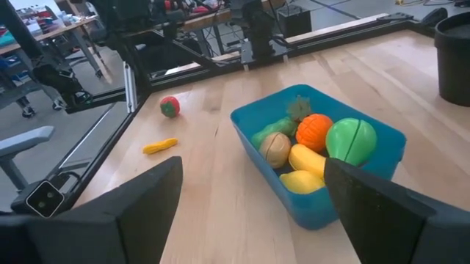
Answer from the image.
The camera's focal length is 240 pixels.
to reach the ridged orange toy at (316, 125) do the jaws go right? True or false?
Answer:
True
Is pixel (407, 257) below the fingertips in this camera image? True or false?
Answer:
True
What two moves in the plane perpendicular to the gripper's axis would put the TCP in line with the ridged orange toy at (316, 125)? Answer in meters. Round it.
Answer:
0.09 meters to the right; 0.05 meters down
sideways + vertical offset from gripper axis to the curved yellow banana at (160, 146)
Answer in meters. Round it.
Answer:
0.15 meters to the left; 0.13 meters down
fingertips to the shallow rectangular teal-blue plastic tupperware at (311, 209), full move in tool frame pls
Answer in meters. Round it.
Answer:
0.06 meters to the right; 0.09 meters down; 0.08 meters forward
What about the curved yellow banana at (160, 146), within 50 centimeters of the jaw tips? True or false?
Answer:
True
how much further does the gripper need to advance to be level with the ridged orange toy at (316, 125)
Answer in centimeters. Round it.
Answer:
20 centimeters
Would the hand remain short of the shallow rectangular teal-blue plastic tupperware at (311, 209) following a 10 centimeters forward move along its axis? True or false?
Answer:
False
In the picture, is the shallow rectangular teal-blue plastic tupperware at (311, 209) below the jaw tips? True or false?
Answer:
True
